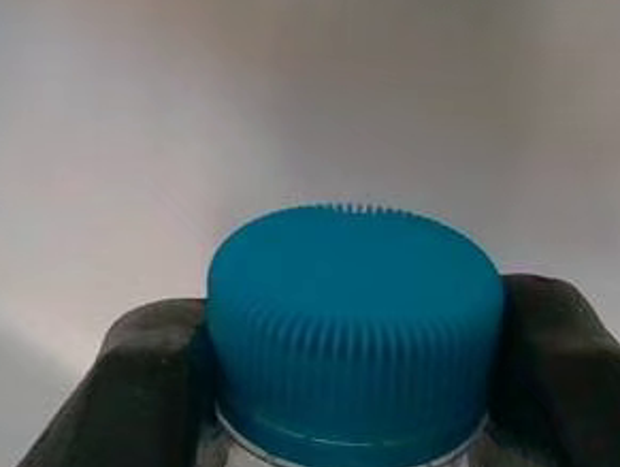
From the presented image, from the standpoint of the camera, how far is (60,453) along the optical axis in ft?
0.216

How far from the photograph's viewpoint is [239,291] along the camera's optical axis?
3.27 inches

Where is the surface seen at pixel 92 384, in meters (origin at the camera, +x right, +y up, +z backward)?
(-0.019, -0.013, -0.073)

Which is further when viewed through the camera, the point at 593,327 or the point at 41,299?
the point at 41,299

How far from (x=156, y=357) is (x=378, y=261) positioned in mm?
25

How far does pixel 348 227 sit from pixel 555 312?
0.96 inches

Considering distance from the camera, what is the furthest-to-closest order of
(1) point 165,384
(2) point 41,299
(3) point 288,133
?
(2) point 41,299
(3) point 288,133
(1) point 165,384

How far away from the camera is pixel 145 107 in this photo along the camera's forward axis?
0.671ft

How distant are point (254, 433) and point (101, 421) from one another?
0.017 meters

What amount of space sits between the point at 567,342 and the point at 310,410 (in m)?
0.024

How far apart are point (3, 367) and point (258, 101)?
131 millimetres

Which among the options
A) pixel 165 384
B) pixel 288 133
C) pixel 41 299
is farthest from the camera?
pixel 41 299

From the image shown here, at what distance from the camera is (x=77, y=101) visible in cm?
21.6

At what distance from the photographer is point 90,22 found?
0.660ft

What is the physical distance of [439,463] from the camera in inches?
3.19

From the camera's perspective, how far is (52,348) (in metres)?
0.260

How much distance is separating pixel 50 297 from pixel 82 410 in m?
0.196

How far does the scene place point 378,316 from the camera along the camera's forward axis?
0.251ft

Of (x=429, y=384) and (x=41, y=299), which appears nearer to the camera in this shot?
(x=429, y=384)

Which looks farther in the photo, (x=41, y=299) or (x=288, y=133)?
(x=41, y=299)

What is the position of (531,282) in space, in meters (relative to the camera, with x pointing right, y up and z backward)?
(0.022, -0.005, -0.088)

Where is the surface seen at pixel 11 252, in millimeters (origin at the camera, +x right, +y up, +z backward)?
(-90, -6, -257)

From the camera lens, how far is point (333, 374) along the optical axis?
7.5cm
